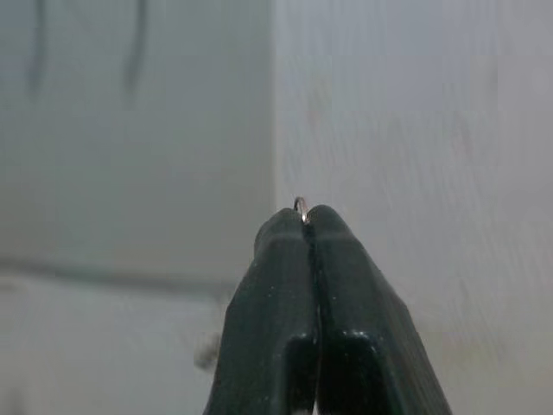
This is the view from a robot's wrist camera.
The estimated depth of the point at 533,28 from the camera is 13 centimetres.
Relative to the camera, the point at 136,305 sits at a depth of 20 centimetres.
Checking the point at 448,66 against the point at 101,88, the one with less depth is the point at 448,66.
